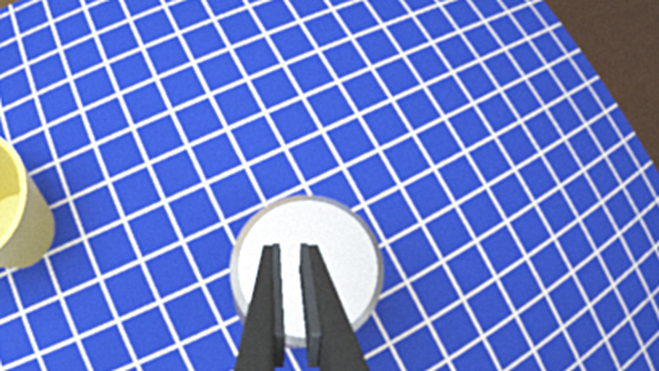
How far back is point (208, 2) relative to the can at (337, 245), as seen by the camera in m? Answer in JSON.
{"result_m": 0.170}
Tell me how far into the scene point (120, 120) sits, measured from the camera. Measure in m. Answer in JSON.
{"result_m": 0.350}
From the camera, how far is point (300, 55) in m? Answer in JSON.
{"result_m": 0.389}
